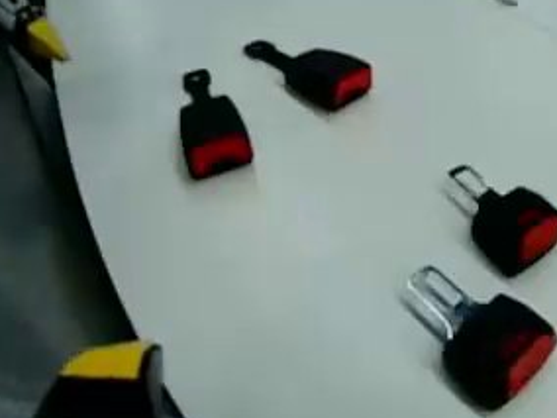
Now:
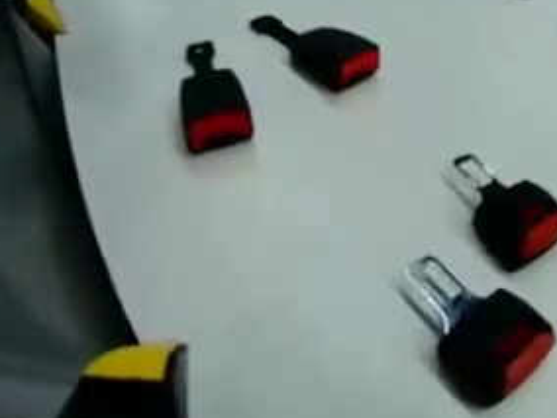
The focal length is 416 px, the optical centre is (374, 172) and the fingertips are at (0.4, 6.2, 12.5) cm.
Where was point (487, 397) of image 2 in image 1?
[493, 400]
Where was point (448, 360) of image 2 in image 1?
[453, 365]
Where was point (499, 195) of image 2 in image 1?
[494, 203]
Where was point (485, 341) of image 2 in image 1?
[489, 345]
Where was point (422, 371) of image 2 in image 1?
[428, 378]
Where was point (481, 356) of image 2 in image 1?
[485, 360]
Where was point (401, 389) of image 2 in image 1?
[407, 396]
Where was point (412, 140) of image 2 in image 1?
[408, 154]
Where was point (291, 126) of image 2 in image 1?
[289, 147]
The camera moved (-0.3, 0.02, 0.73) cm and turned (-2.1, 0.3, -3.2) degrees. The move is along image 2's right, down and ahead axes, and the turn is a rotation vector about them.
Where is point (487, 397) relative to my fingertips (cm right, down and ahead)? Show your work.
In image 1: (493, 400)
Lens distortion: significant, but it mostly cancels in the depth
With the camera's turn undone = (493, 400) rotated by (2.1, -0.3, 3.2) degrees = (476, 386)
Disparity in x = 476 − 487 = -11 px
Pixels from centre = 476 − 374 = 102 px
Depth = (focal length × move right − pixels from centre × move ahead) ÷ disparity = (416 × (-0.3) − 102 × 0.73) ÷ (-11) = (-124.8 − 74.46) ÷ (-11) = -199.26 ÷ (-11) = 18.1 cm
Right of the camera ≈ 5.7 cm
Down from the camera ≈ 11.2 cm
Offset = (right, down, depth) − fingertips = (5.7, 11.2, 18.1) − (0.4, 6.2, 12.5) = (5.3, 5.0, 5.6) cm
Would closing now pinch that exact spot? no
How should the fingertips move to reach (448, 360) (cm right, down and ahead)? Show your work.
In image 1: (453, 365)
Lens distortion: too large to triangulate
Depth ≈ 18.9 cm
Right of the camera ≈ 3.6 cm
Down from the camera ≈ 9.3 cm
Offset = (right, down, depth) − fingertips = (3.6, 9.3, 18.9) − (0.4, 6.2, 12.5) = (3.2, 3.1, 6.4) cm
Would closing now pinch that exact spot? no
